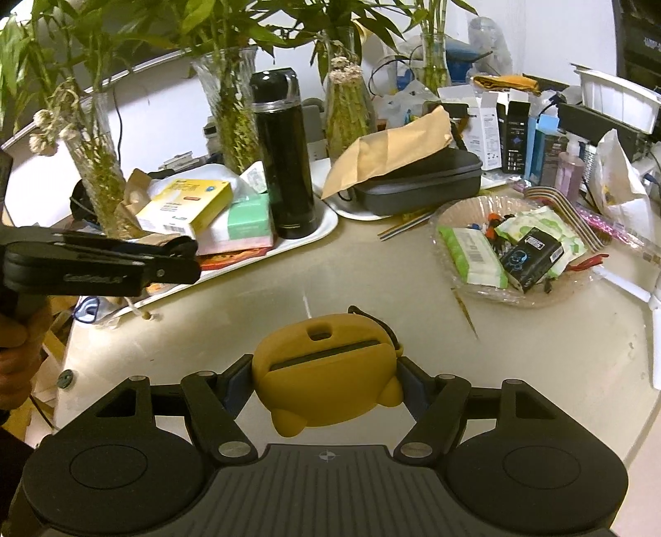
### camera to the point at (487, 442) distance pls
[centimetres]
About 5.5 centimetres

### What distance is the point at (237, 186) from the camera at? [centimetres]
About 42.5 centimetres

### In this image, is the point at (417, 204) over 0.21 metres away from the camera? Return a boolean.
True

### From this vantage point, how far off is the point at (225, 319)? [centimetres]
About 34.0 centimetres

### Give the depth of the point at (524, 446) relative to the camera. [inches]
About 2.0 inches

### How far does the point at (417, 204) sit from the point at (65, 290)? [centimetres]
About 41.0 centimetres

